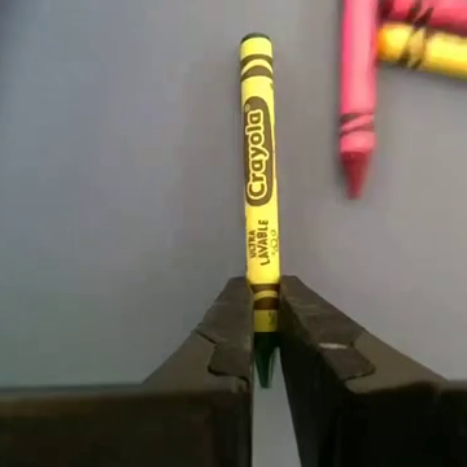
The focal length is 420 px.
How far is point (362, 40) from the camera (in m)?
0.114
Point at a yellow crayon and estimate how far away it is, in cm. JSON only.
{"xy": [258, 169], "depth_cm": 10.5}
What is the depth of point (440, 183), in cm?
11.8
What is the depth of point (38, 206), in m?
0.118
